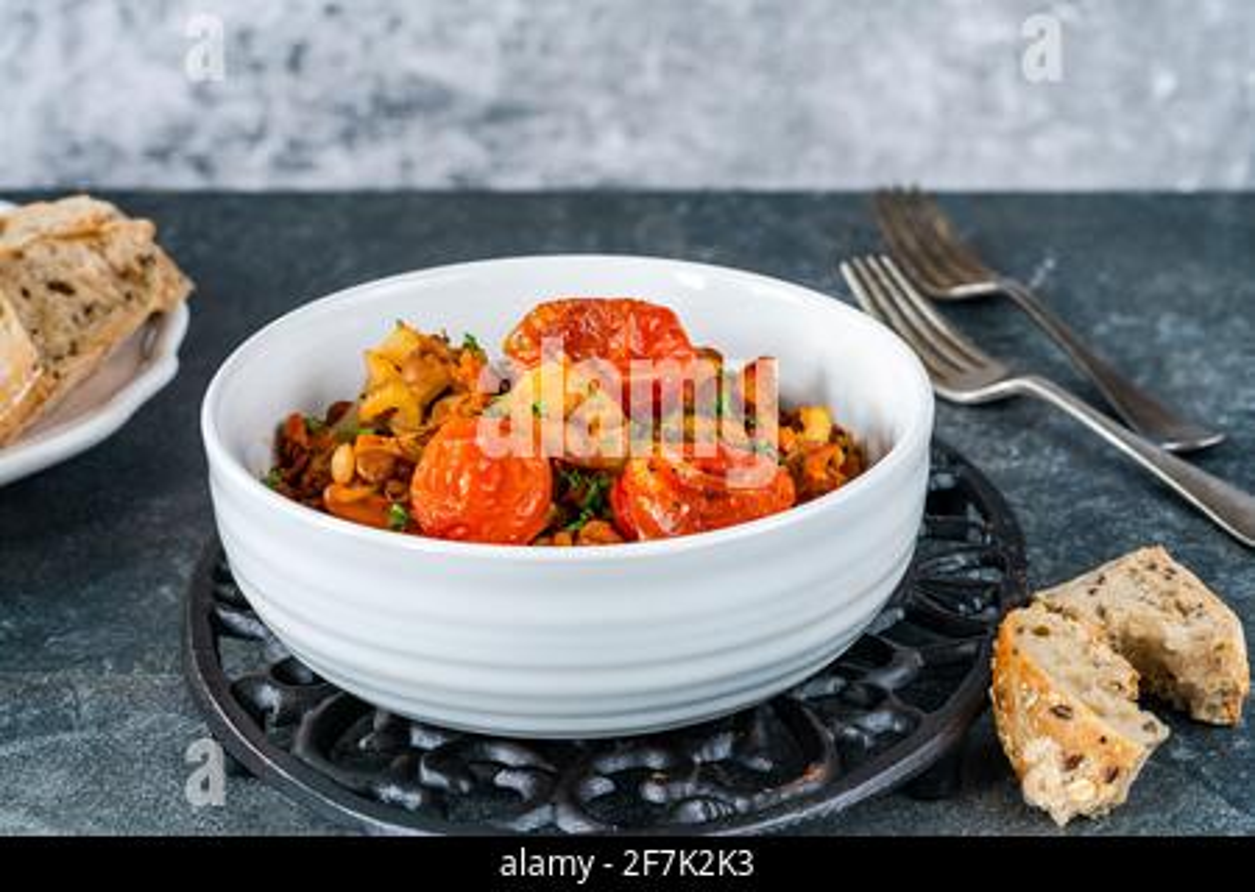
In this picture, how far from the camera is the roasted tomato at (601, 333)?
Close to 23.3 inches.
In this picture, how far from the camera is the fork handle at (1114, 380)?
Close to 28.9 inches.
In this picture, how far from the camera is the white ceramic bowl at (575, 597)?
Close to 20.1 inches.
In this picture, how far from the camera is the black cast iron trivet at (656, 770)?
Close to 21.6 inches.
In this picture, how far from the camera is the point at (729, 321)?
Close to 24.9 inches.
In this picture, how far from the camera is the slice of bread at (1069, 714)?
Close to 21.1 inches.
